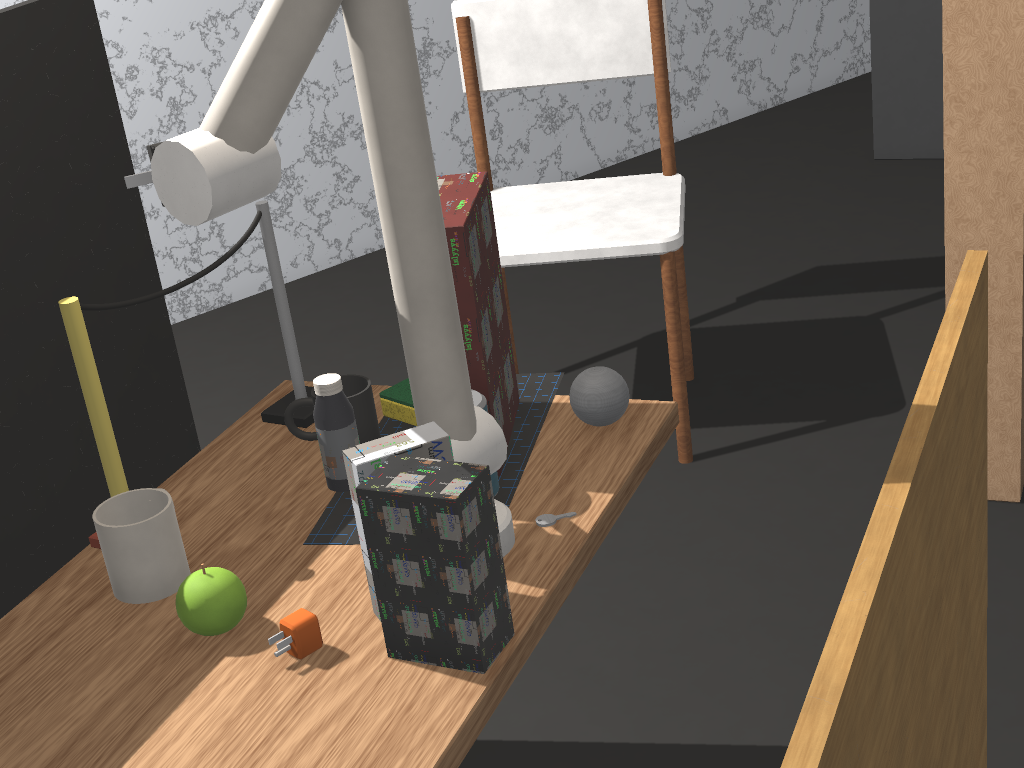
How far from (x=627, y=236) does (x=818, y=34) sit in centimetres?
280.3

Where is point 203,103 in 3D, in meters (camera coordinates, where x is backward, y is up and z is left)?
(-3.869, 0.723, 0.795)

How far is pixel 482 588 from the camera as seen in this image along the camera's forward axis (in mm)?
1276

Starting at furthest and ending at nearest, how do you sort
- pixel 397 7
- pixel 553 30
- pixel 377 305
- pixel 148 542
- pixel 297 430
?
pixel 377 305
pixel 553 30
pixel 297 430
pixel 148 542
pixel 397 7

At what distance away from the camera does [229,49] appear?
387.6cm

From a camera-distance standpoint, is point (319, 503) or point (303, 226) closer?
point (319, 503)

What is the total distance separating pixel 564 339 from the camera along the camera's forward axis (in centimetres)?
353.6

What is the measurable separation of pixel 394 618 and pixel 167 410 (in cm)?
79.1

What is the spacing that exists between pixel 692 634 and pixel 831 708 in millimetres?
1495

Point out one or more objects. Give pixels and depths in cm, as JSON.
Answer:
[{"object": "plug", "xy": [298, 634], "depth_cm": 133.5}, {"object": "ball", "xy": [599, 396], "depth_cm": 166.1}]

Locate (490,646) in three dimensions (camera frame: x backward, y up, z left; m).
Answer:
(-1.298, -0.227, 0.019)

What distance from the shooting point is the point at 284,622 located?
1.34 meters

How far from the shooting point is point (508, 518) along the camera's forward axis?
1.47 metres

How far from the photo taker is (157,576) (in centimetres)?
146.7

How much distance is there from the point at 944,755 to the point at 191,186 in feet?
2.81

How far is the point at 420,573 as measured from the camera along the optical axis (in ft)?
4.18

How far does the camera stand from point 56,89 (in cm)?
176.6

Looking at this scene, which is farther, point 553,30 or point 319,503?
point 553,30
